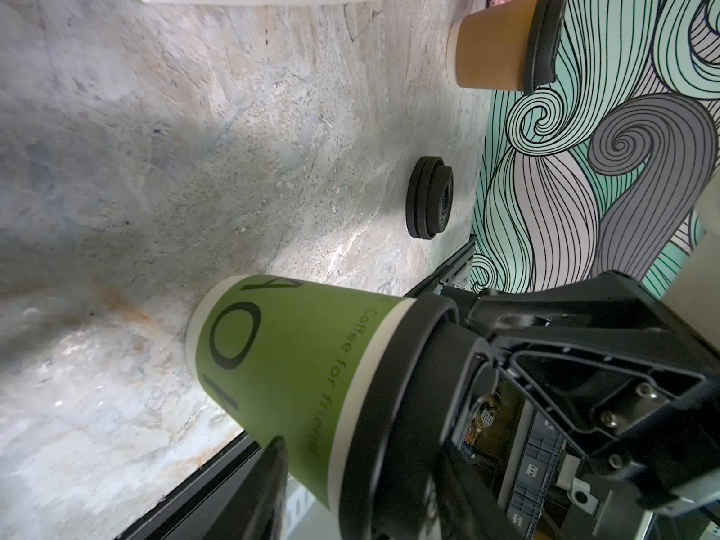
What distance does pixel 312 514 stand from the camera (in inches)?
10.93

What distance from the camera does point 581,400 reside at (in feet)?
0.50

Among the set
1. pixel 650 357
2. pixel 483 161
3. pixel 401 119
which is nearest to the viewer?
pixel 650 357

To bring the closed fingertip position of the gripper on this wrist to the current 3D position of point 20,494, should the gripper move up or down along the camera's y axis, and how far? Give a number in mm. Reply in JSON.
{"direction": "down", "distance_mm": 20}

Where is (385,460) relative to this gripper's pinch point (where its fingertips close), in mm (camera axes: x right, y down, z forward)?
(10, -3, -9)

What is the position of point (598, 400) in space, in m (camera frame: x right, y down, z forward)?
(0.118, 0.060, 0.150)

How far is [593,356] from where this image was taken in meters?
0.14

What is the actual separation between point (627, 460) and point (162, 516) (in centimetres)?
22.9

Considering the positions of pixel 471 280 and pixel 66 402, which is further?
pixel 471 280

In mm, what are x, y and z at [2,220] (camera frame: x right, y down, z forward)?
(-105, -14, 87)

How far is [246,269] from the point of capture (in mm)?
167

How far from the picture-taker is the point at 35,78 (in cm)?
8.8

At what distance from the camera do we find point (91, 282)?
108 mm

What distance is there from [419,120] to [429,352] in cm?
29.0

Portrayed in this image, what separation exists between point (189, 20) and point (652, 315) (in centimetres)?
24.1

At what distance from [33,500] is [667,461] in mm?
262

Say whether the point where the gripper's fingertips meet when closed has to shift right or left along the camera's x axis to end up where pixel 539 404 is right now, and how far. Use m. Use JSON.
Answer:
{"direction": "right", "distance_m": 0.096}

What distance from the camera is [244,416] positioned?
0.12m

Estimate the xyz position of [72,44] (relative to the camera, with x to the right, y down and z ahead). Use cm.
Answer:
(-8.9, -6.5, 9.4)

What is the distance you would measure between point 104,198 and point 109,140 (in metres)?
0.02

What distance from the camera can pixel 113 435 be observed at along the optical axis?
123 millimetres

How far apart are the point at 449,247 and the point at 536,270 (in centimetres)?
28.0

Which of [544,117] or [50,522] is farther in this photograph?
[544,117]

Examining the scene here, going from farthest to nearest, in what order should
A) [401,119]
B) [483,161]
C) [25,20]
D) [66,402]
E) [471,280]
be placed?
1. [471,280]
2. [483,161]
3. [401,119]
4. [66,402]
5. [25,20]

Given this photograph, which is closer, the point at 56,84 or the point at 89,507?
the point at 56,84

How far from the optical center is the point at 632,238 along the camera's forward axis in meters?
0.59

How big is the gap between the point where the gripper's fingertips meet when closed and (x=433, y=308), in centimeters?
5.0
